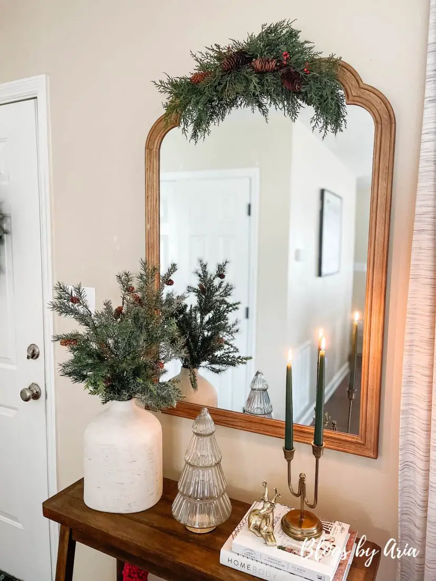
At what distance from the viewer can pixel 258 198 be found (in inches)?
49.9

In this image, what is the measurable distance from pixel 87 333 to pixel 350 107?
0.90 metres

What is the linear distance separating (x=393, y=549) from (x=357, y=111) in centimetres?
112

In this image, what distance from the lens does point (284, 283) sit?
1251 millimetres

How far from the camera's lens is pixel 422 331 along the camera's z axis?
104cm

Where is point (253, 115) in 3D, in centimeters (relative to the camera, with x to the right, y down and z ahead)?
(10, -49, 124)

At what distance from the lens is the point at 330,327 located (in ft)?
3.95

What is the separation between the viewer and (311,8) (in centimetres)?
116

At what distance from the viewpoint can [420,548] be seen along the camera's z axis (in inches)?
42.0

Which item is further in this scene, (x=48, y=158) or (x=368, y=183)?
(x=48, y=158)

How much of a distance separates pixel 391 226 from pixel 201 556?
0.93 m

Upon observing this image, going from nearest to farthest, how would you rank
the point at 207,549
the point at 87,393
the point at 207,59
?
1. the point at 207,549
2. the point at 207,59
3. the point at 87,393

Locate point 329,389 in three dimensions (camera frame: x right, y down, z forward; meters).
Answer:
(0.30, 0.27, 1.19)

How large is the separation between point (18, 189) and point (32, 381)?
769mm

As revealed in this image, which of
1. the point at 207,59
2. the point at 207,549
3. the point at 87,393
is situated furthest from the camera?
the point at 87,393

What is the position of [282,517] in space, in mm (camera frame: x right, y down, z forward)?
(160, 563, 1101)

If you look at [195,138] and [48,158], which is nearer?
[195,138]

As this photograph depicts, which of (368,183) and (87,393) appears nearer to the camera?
(368,183)

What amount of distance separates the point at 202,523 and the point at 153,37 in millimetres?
1423

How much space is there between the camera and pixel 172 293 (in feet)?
4.63

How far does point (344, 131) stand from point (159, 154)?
0.56 metres

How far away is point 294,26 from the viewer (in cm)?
118

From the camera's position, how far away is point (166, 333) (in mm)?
1196
